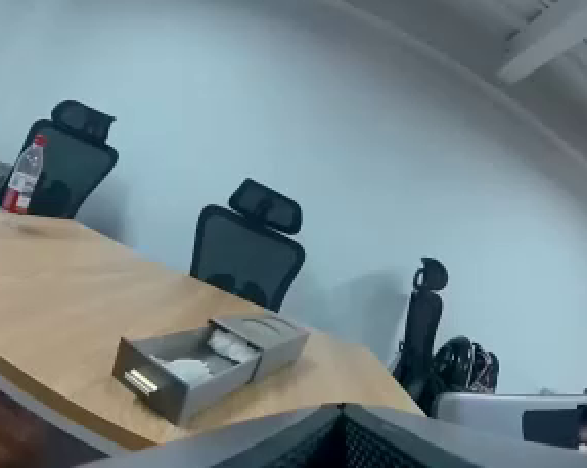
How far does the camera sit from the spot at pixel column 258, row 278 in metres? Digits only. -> 1.39
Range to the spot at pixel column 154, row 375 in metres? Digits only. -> 0.32
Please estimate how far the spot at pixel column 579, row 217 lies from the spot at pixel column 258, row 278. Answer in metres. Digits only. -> 2.56
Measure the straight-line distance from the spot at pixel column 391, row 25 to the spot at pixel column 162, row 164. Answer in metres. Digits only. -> 1.76
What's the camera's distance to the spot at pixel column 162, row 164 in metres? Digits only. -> 1.86
